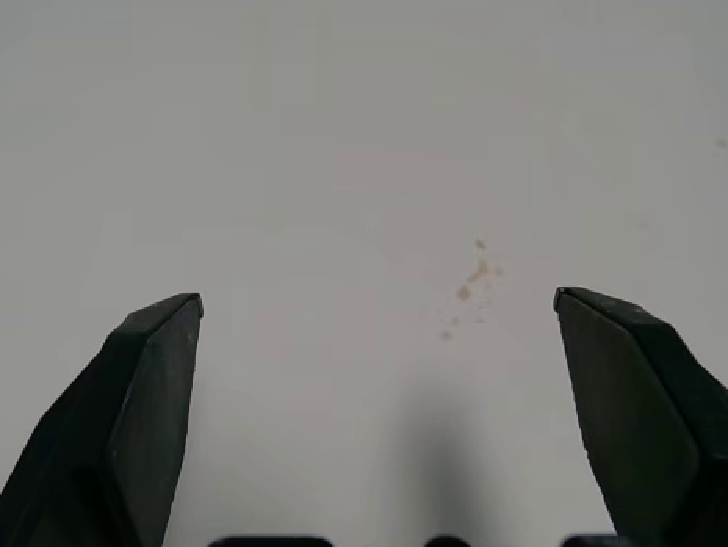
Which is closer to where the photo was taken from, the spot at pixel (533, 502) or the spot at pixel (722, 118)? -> the spot at pixel (533, 502)
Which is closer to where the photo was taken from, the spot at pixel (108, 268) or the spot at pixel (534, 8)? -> the spot at pixel (108, 268)
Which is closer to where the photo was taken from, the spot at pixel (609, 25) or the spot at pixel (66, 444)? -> the spot at pixel (66, 444)
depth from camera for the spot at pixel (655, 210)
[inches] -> around 10.2 inches
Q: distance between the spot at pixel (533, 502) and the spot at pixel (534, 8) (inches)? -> around 11.6 inches
